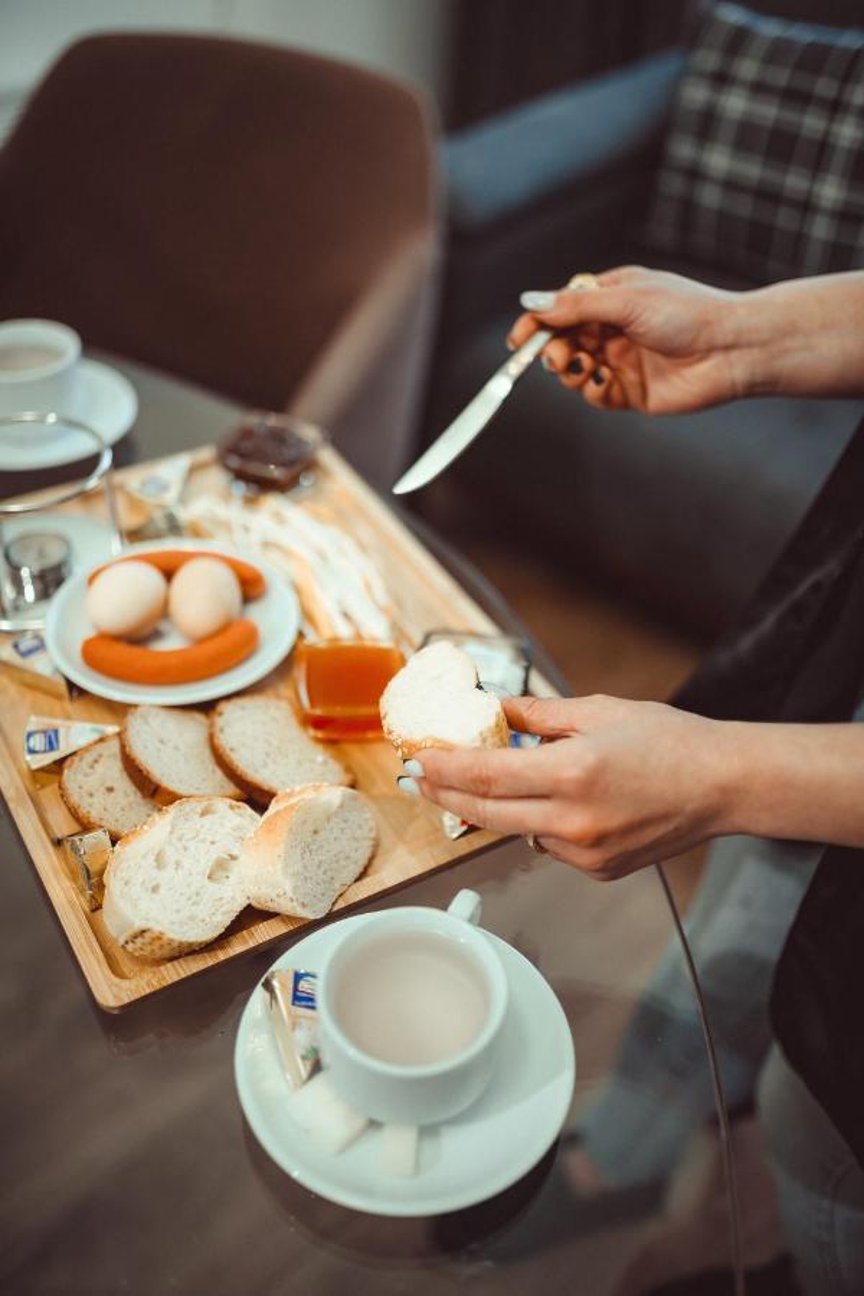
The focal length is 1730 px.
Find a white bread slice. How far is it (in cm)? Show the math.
Location: (177, 877)
Opposite edges: (126, 949), (236, 801)
Apparent span = sqrt((236 - 126)^2 + (949 - 801)^2) = 184 px
True span ≈ 9.2 cm
Depth = focal length * true span / apparent span = 1730 * 9.2 / 184 = 86.5 cm
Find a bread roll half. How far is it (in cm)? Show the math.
Location: (308, 850)
Opposite edges: (255, 906), (360, 794)
Apparent span = sqrt((360 - 255)^2 + (906 - 794)^2) = 154 px
True span ≈ 7.7 cm
Depth = focal length * true span / apparent span = 1730 * 7.7 / 154 = 86.5 cm
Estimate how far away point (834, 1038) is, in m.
0.944
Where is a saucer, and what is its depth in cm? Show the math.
Location: (442, 1148)
Opposite edges: (246, 1116), (572, 1093)
Apparent span = sqrt((572 - 246)^2 + (1116 - 1093)^2) = 327 px
True span ≈ 14.8 cm
Depth = focal length * true span / apparent span = 1730 * 14.8 / 327 = 78.3 cm
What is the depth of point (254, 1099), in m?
0.788
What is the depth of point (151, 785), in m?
0.918
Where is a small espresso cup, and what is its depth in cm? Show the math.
Location: (414, 1013)
Opposite edges: (388, 1122), (460, 892)
Apparent span = sqrt((460 - 388)^2 + (1122 - 892)^2) = 241 px
True span ≈ 10.8 cm
Depth = focal length * true span / apparent span = 1730 * 10.8 / 241 = 77.5 cm
